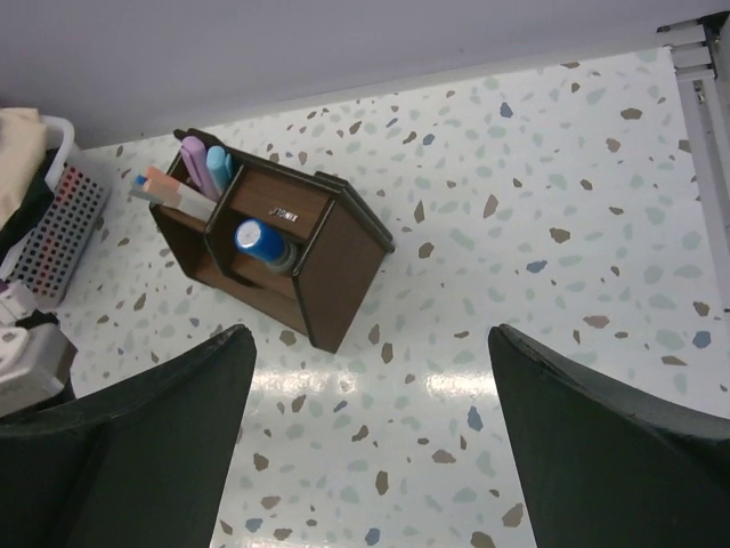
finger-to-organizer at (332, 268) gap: 24.8 cm
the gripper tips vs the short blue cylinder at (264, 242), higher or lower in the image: lower
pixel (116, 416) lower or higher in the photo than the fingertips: lower
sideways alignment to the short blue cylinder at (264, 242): left: 8.5 cm
